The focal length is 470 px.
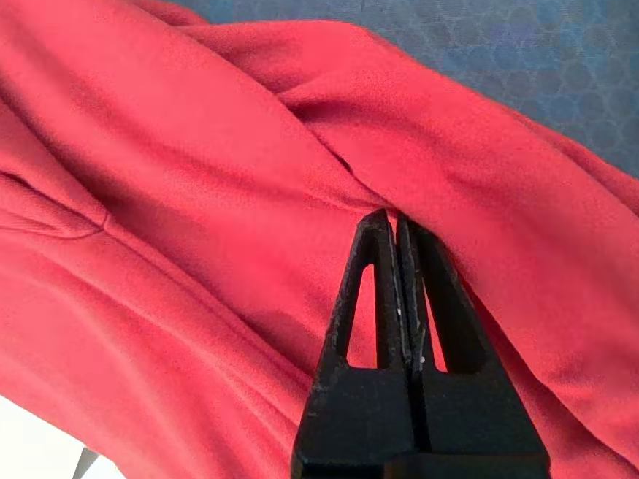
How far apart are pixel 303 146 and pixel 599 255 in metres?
0.076

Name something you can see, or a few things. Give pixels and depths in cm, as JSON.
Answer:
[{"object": "garment", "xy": [137, 196], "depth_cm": 15.2}]

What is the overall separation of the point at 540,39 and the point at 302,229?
3.20 inches

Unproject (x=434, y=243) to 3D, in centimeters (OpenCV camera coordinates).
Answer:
(2.7, 0.1, 11.0)

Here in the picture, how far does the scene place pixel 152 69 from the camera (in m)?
0.137

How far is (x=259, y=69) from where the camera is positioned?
0.133m

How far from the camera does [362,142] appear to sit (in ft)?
0.397

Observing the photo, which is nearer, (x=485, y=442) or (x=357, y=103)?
(x=485, y=442)

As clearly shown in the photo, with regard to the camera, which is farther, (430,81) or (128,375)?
(128,375)

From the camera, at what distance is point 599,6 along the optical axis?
0.366 ft

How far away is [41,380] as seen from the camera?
17.7 cm

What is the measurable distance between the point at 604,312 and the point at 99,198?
0.150 metres

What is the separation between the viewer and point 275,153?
0.420 ft

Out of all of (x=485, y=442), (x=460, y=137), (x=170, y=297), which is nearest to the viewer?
(x=485, y=442)

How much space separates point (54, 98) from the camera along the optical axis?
0.500ft

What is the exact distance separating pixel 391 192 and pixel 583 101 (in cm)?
5.6

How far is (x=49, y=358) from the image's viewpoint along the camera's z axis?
6.86 inches

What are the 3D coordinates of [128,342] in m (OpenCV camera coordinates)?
(-0.062, 0.034, 0.159)
